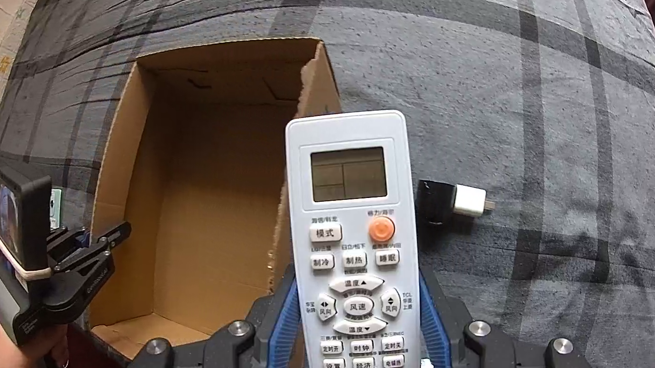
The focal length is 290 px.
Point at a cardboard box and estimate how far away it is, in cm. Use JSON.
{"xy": [193, 169], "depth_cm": 31.2}
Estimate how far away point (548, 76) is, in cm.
29.1
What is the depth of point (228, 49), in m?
0.212
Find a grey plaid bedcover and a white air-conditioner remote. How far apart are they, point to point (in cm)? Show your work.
Grey plaid bedcover: at (464, 2), depth ≈ 30.9 cm
White air-conditioner remote: at (348, 165), depth ≈ 10.4 cm
Gap in the image plane ≈ 28.8 cm
Depth gap = 30.9 - 10.4 = 20.5 cm
Distance = sqrt(gap in the image plane^2 + depth gap^2) = sqrt(28.8^2 + 20.5^2) = 35.4 cm
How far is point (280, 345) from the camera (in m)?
0.078
